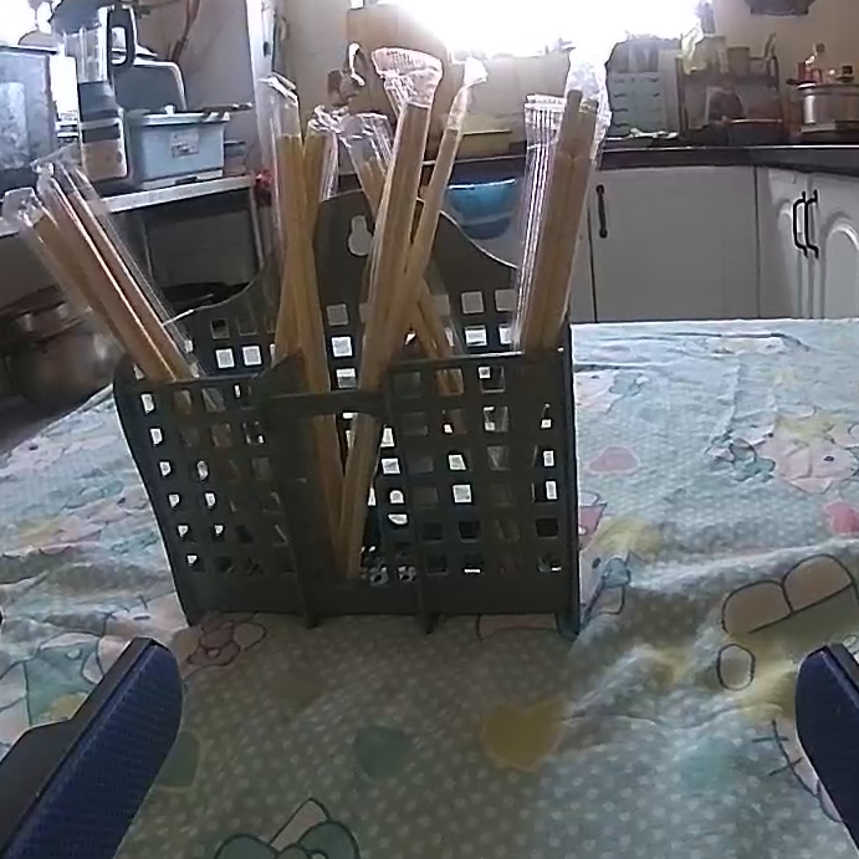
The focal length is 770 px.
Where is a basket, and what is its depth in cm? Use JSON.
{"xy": [470, 528], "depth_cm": 28.4}
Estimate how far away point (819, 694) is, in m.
0.102
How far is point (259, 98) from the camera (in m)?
2.034
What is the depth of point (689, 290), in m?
1.797
